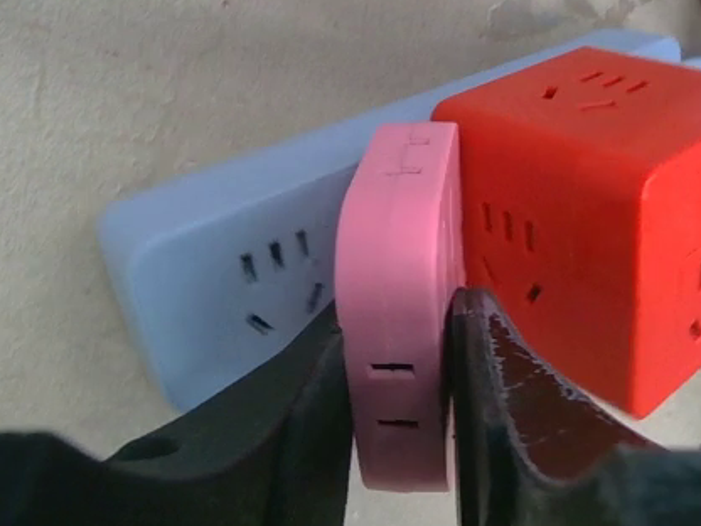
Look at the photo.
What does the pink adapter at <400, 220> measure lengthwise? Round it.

0.07m

